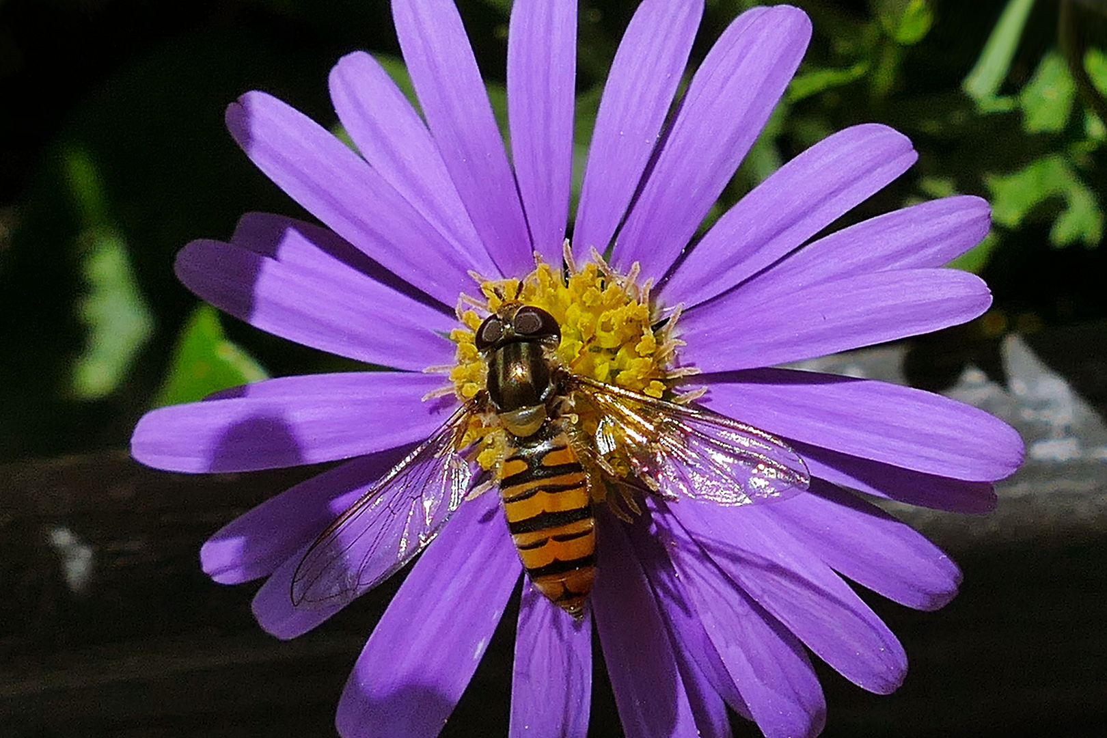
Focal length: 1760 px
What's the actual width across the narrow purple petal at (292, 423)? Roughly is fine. 3 mm.
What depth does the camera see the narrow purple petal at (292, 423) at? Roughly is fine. 66 mm.
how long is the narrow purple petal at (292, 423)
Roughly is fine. 12 mm.
